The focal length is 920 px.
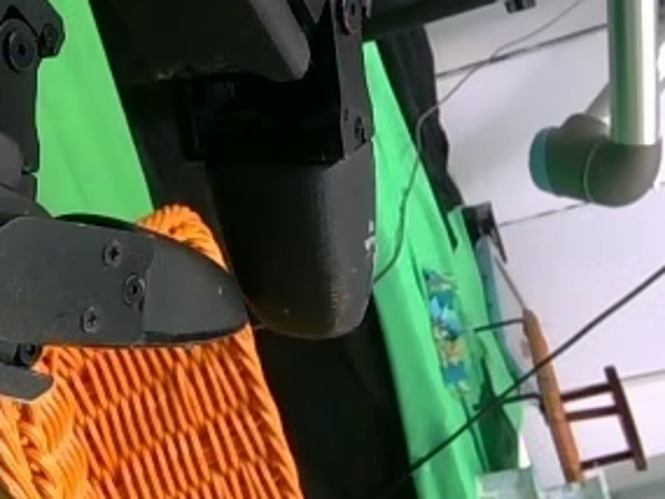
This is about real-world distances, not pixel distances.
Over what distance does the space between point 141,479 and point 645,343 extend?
5.575 ft

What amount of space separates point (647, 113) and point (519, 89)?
495 millimetres

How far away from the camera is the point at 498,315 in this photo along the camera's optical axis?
1503 mm

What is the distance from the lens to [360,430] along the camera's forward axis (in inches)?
34.11

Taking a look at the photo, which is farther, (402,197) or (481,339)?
(481,339)

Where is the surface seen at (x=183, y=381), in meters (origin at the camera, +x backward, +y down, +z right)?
(-0.391, 0.055, -0.064)

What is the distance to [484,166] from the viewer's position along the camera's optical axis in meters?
1.90

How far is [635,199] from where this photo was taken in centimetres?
141.6

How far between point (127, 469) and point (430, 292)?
0.60 meters

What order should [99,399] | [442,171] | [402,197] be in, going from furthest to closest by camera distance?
[442,171] → [402,197] → [99,399]

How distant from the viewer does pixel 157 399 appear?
38.9cm

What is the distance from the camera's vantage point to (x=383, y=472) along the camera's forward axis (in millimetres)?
875

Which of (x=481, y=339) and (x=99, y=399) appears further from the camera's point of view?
(x=481, y=339)

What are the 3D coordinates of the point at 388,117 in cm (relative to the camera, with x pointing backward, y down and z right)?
(-94.5, -13.7, 5.6)

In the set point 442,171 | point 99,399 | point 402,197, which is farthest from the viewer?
point 442,171

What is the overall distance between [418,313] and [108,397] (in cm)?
52.7

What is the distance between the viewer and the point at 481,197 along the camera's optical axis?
192.2cm

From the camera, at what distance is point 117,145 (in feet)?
1.71

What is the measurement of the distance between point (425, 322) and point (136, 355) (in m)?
0.54

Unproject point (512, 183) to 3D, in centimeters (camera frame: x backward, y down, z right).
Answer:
(-190.4, -13.9, 36.2)

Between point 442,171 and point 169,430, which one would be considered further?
point 442,171

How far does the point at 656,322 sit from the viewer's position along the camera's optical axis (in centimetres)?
191.6

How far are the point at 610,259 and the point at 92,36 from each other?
1591 millimetres
